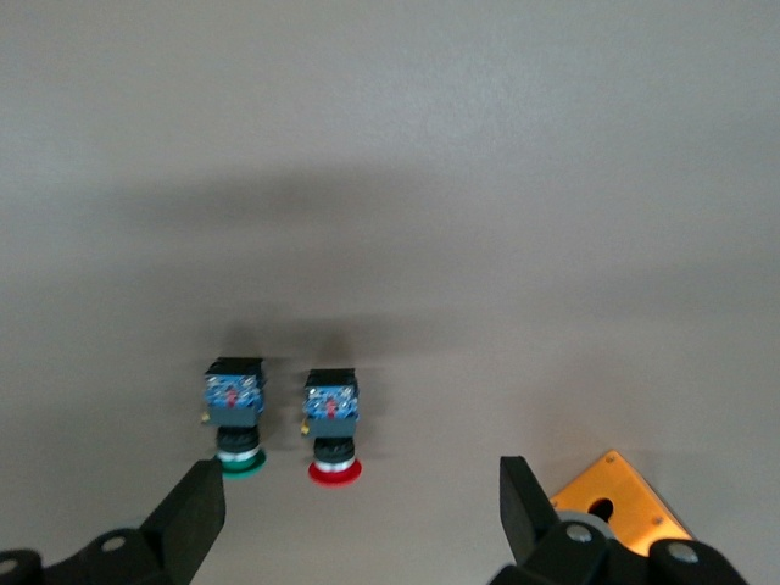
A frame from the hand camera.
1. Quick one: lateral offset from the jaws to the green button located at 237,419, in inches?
3.7 inches to the left
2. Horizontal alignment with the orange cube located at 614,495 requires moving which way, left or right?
right
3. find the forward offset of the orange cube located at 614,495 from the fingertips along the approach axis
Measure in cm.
16.2 centimeters
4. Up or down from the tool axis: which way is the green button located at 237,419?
down
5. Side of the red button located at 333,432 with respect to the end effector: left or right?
left
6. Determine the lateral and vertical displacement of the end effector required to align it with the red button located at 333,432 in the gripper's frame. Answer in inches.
1.1 inches to the left and 2.1 inches down
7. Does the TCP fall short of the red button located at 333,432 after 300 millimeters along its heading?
nope
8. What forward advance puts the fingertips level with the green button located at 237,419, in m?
0.156 meters
